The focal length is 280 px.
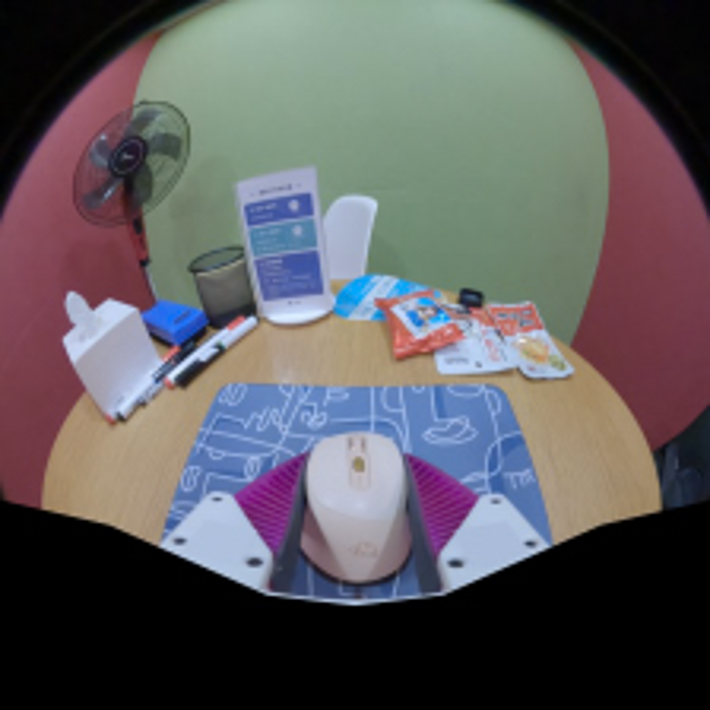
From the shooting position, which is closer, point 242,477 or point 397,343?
point 242,477

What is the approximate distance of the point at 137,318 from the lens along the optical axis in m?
0.25

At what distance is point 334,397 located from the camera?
0.857 feet

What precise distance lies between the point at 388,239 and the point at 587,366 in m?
0.94

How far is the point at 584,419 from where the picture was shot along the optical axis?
0.22 metres

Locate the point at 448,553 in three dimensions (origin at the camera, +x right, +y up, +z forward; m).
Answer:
(0.029, -0.062, 0.066)

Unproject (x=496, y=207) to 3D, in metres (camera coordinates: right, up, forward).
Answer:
(0.582, 0.607, 0.922)

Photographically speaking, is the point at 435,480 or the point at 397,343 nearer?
the point at 435,480

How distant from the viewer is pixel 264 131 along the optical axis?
764 millimetres

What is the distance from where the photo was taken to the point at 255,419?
0.24m

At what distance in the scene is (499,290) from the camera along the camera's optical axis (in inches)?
45.73

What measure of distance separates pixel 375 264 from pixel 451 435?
1.02 meters

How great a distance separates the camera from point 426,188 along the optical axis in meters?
0.91

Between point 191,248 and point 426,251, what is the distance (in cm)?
108.4

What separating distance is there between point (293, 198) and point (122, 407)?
0.32 metres

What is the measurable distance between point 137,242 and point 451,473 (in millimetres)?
1056

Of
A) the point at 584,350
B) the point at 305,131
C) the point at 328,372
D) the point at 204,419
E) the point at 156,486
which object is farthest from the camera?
the point at 584,350

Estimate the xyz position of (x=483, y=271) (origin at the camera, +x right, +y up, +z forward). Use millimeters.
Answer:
(573, 373, 1113)

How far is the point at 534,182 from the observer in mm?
808

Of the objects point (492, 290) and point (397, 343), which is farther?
point (492, 290)

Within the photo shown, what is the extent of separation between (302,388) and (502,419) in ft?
0.65

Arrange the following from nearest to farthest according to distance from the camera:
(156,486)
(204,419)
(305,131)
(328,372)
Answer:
(156,486) < (204,419) < (328,372) < (305,131)

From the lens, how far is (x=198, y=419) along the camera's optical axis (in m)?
0.24
